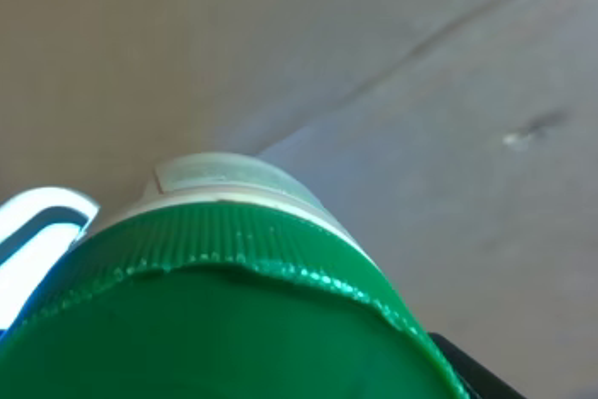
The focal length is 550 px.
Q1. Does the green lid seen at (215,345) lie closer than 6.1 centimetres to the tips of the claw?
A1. Yes

